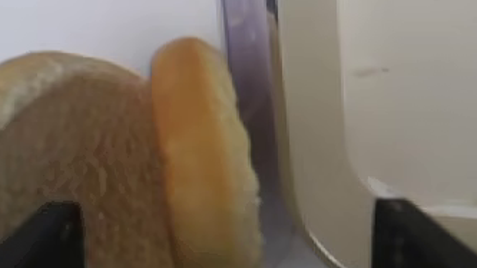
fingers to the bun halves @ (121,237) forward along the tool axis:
1.7 inches
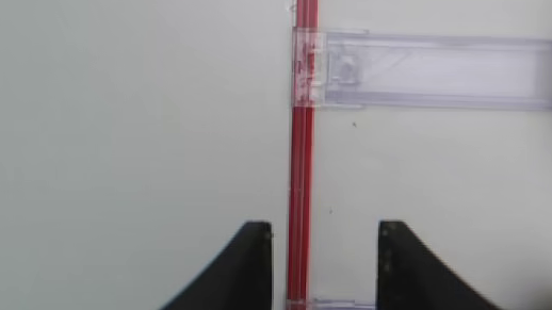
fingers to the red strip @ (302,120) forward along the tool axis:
5.7 inches
